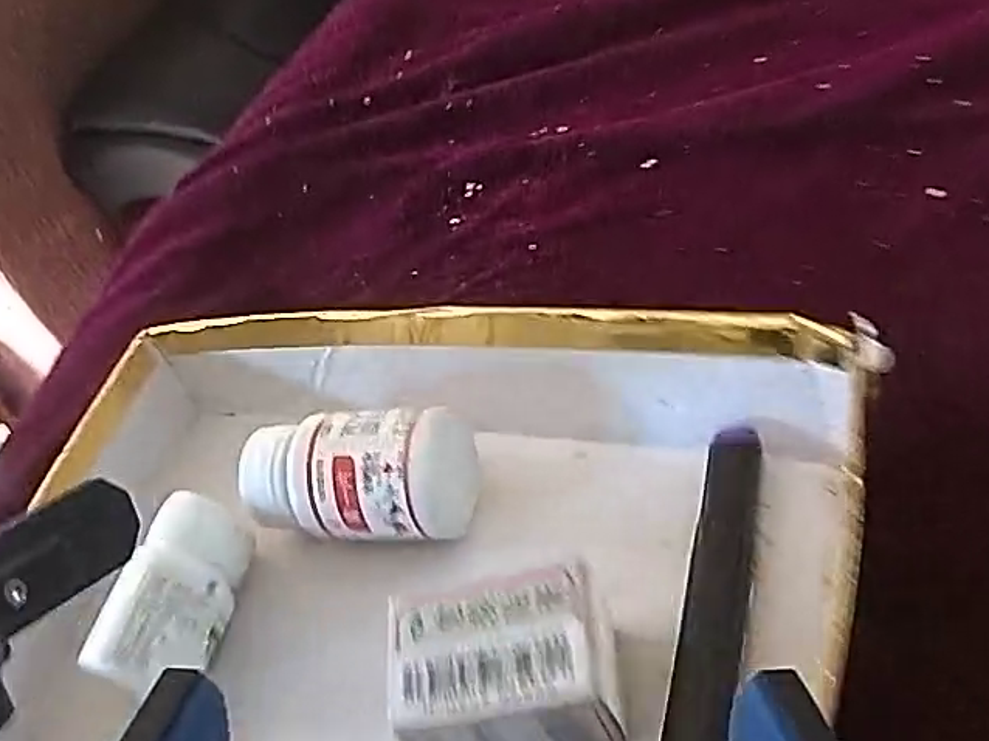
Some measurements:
Seen from the camera, in which direction would pushing the red-labelled white bottle near 358,473 sideways never bring it nearer to the plain white pill bottle near 165,586: left or right?

Right.

If a zoomed-in crop is centered on the red-labelled white bottle near 358,473 and I want it on the plain white pill bottle near 165,586 instead, which way do I slide the crop, left or right?

Left.

